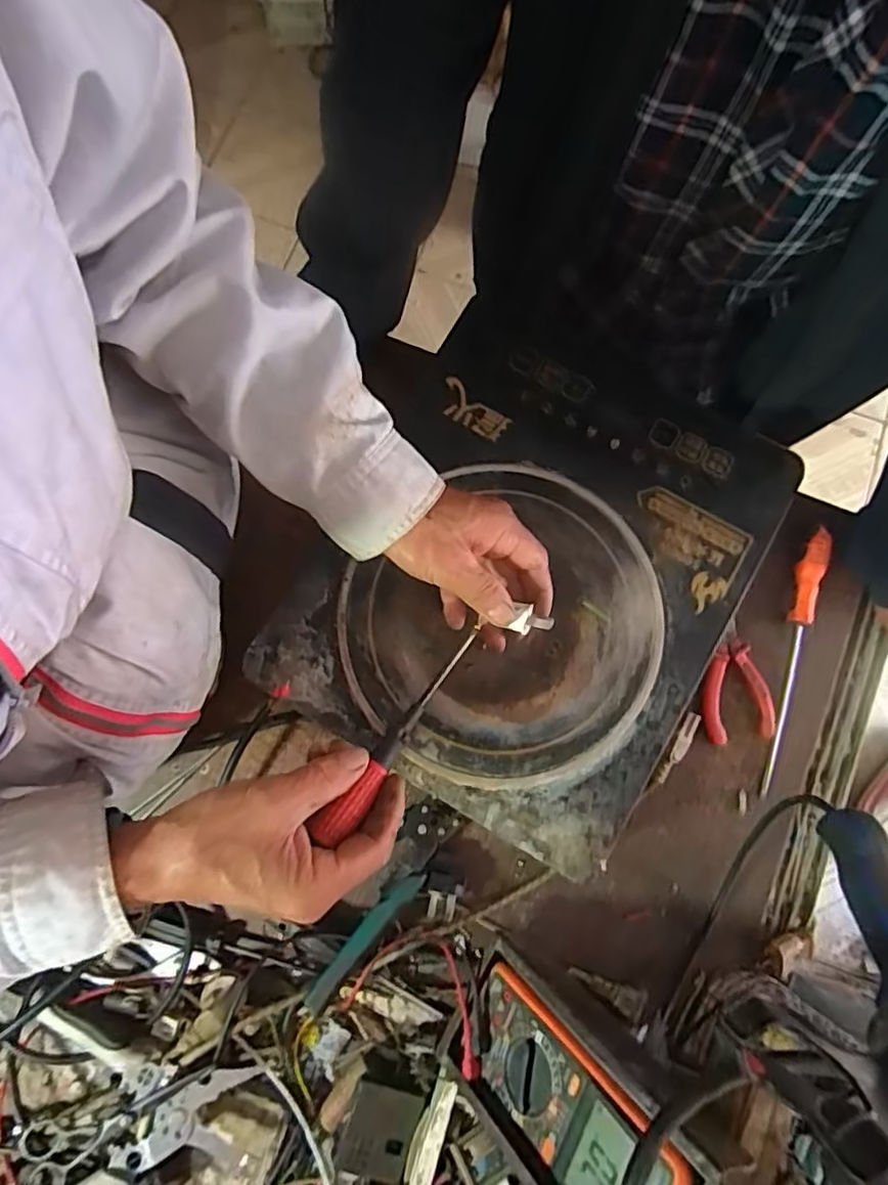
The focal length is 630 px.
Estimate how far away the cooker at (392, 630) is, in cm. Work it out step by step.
Opposite edges: (690, 412), (482, 828)
Physical size parallel to the image plane ~ 38.5 cm
Apparent size = sqrt((690 - 482)**2 + (828 - 412)**2) = 465 px
Depth = focal length * physical size / apparent size = 630 * 38.5 / 465 = 52.2 cm
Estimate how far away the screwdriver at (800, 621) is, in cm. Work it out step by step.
Opposite edges: (827, 529), (757, 795)
Physical size parallel to the image plane ~ 24.0 cm
Apparent size = sqrt((827 - 757)**2 + (795 - 529)**2) = 275 px
Depth = focal length * physical size / apparent size = 630 * 24.0 / 275 = 55.0 cm
